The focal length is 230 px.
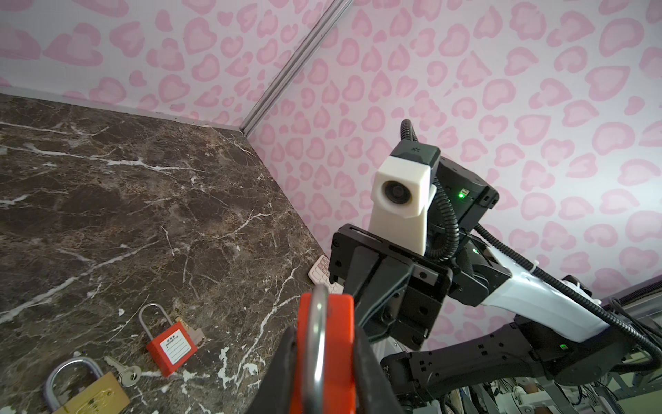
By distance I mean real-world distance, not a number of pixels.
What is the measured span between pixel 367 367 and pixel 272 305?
44.7 cm

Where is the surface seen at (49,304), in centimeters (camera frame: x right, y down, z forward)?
(-29.9, 10.0, 25.3)

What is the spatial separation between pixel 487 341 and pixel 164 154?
27.49 inches

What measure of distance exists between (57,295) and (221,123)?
23.76 inches

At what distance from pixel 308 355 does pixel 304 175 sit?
76.3cm

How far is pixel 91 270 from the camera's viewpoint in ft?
0.968

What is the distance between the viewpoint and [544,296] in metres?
0.271

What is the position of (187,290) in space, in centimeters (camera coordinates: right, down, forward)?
(-21.4, 12.5, 36.8)

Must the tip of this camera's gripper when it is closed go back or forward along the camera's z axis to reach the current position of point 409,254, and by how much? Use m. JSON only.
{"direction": "forward", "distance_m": 0.103}

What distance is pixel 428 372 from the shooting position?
16.02 inches

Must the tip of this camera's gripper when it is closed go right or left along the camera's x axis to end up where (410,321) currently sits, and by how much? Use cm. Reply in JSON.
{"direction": "right", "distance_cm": 7.5}

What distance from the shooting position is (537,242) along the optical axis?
610 mm

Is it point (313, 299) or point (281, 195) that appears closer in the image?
point (313, 299)

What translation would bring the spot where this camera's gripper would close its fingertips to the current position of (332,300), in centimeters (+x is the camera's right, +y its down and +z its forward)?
(0.5, -1.8, -0.6)

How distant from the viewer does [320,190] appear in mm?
807

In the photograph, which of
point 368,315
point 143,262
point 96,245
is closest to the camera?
point 368,315

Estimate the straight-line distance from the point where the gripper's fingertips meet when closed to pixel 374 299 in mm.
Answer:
76

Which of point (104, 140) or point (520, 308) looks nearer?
point (520, 308)

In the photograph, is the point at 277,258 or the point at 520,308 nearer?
the point at 520,308

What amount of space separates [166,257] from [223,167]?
11.43 inches

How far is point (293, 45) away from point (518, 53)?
58.6 cm

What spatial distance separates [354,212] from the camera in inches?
30.59

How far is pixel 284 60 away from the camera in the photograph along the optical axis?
716mm

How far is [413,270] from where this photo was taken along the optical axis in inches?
7.60

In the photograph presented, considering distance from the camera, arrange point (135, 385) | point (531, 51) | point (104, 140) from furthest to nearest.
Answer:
point (531, 51) → point (104, 140) → point (135, 385)

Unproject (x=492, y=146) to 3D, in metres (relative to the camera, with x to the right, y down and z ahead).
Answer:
(0.451, -0.149, 0.612)

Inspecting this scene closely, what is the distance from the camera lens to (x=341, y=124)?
0.742 metres
